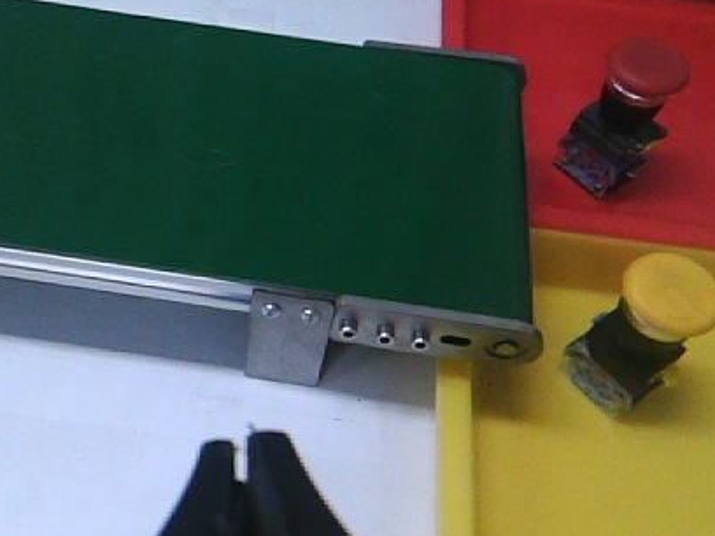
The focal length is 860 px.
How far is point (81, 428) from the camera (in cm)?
37.6
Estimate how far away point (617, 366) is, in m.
0.363
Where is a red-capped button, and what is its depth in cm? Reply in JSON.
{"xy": [651, 69], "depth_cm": 40.5}
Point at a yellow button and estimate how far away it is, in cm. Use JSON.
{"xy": [673, 298], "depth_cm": 33.2}
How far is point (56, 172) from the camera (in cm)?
36.7
